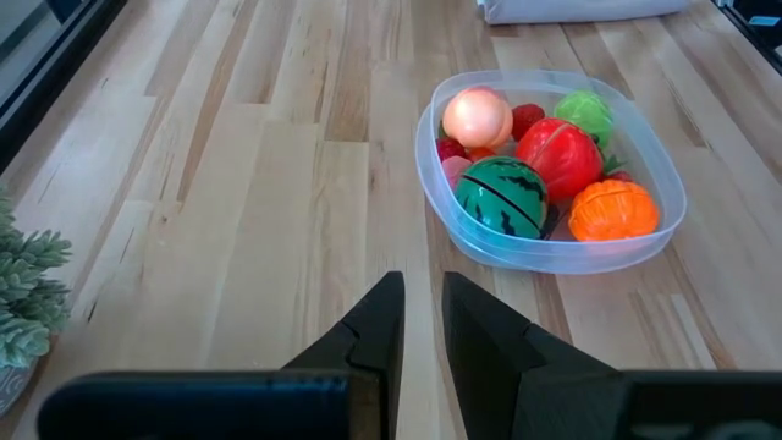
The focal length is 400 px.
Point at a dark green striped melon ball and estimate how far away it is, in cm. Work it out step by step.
Location: (501, 190)
Edges: (459, 182), (546, 206)
Size in pixels = sqrt((546 - 459)^2 + (206 - 182)^2) = 90 px
Real size: about 5.7 cm
Distance = focal length * real size / size in pixels = 400 * 5.7 / 90 = 25.3 cm
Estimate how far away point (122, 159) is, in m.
0.307
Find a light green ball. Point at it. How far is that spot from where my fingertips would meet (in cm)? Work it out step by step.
Where the fingertips would meet: at (430, 292), depth: about 11.0 cm
Light green ball: at (582, 109), depth: about 29.3 cm
Ahead = object depth - fingertip depth = 29.3 - 11.0 = 18.3 cm
Right of the fingertips: about 13.0 cm
Down from the fingertips: about -10.4 cm
Total distance = sqrt(ahead^2 + right^2 + down^2) = sqrt(18.3^2 + 13.0^2 + (-10.4)^2) = 24.7 cm
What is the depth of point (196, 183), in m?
0.299
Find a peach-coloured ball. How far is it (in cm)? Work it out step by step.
Location: (479, 115)
Edges: (444, 117), (511, 117)
Size in pixels = 511 - 444 = 67 px
Real size: about 5.0 cm
Distance = focal length * real size / size in pixels = 400 * 5.0 / 67 = 29.9 cm
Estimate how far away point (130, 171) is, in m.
0.301
